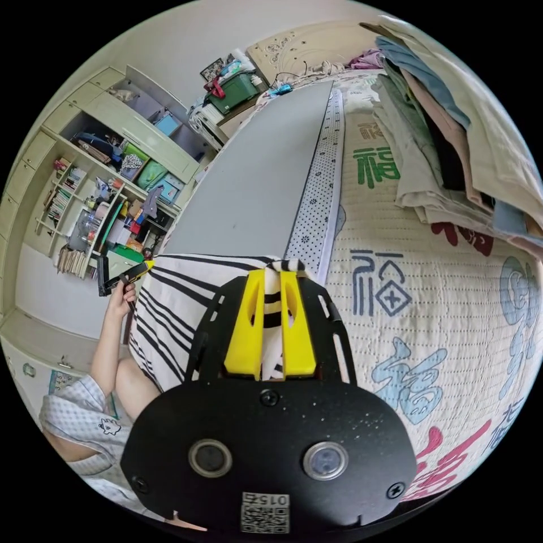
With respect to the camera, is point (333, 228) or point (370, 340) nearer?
point (370, 340)

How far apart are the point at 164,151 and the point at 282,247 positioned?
111.13 inches

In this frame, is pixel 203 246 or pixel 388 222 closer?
pixel 388 222

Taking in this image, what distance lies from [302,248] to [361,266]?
0.279 feet

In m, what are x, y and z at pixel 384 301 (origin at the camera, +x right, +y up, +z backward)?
(0.132, -0.031, -0.156)

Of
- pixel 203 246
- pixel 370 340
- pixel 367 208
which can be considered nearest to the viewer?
pixel 370 340

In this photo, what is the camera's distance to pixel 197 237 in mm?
406

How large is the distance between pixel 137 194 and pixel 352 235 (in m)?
2.63

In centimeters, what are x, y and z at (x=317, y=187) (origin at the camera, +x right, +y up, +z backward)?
(8.3, 15.3, -25.1)

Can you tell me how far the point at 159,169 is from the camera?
5.706 ft

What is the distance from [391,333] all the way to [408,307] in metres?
0.04

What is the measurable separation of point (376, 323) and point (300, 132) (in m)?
0.52

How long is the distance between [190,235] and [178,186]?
2472 mm

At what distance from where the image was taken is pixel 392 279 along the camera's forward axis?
6.23 inches

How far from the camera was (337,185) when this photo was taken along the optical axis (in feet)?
0.76

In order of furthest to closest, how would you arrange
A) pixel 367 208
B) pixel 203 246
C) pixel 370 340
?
pixel 203 246
pixel 367 208
pixel 370 340

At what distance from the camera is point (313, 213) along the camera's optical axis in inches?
9.35

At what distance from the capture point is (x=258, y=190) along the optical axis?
333 millimetres

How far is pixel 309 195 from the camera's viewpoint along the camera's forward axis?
254 millimetres

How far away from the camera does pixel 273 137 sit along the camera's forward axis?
42.3cm

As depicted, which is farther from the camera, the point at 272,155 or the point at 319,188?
the point at 272,155

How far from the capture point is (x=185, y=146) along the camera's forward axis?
2057 millimetres

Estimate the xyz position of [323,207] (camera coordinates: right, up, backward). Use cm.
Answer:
(8.4, 10.6, -23.2)
